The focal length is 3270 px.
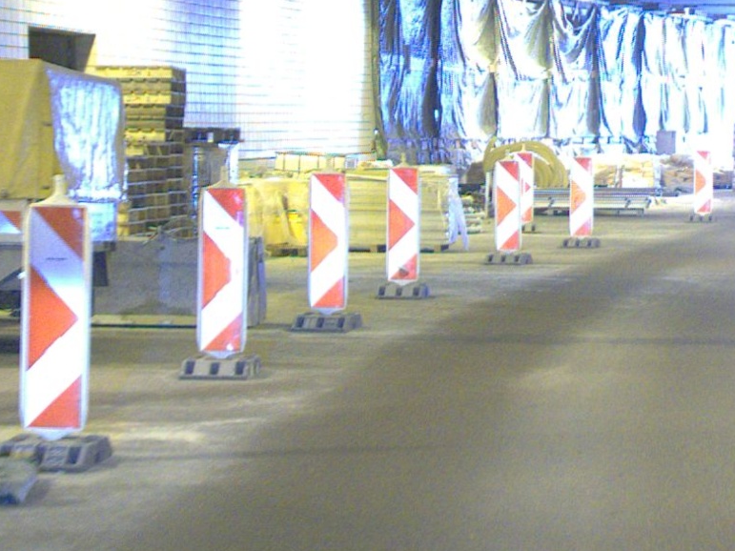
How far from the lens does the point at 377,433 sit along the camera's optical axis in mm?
16538

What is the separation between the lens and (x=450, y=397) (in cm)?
1897

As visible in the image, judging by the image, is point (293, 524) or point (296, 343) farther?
point (296, 343)

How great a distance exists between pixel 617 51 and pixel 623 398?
54.2 metres

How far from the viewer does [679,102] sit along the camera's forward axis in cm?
7945

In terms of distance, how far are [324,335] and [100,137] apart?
10.0ft

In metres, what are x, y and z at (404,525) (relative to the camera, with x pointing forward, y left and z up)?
(12.81, -0.15, -0.97)

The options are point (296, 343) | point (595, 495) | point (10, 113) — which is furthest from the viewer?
point (296, 343)

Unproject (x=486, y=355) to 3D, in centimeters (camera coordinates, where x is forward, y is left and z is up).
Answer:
(2222, -81, -54)

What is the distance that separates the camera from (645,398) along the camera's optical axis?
1906cm

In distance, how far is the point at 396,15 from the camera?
172 ft

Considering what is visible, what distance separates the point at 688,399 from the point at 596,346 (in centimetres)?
430

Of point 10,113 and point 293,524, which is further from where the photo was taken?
point 10,113

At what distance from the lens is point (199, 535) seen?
1249 centimetres

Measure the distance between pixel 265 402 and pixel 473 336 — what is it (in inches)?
237

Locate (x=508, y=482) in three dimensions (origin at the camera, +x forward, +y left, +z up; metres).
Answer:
(14.45, -0.62, -0.91)

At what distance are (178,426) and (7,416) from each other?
109 cm

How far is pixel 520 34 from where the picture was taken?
6320 centimetres

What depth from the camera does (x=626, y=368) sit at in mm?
20894

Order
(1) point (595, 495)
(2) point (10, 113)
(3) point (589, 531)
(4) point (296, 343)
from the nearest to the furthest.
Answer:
(3) point (589, 531), (1) point (595, 495), (2) point (10, 113), (4) point (296, 343)

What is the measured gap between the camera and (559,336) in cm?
2418

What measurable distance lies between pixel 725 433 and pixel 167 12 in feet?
74.6
